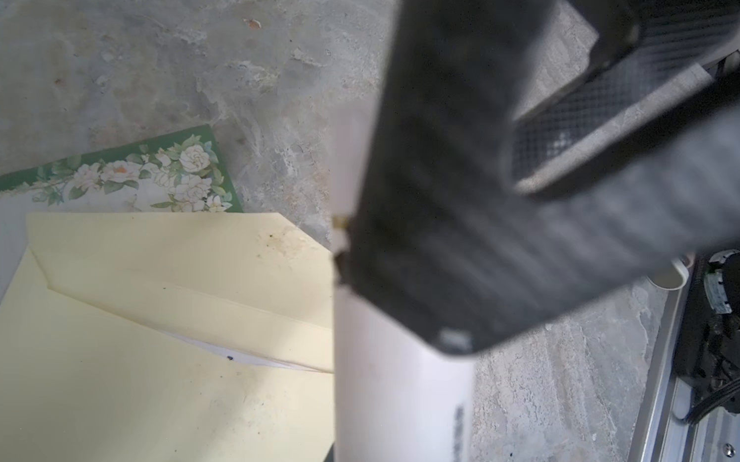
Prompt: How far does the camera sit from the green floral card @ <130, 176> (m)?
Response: About 0.198 m from the camera.

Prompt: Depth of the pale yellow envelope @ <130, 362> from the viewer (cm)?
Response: Estimated at 16.9 cm.

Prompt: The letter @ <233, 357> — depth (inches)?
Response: Close to 7.1 in.

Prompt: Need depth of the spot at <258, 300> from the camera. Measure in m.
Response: 0.188 m.

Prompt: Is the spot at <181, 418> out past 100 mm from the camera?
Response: Yes.

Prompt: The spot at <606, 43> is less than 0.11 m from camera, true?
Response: Yes.

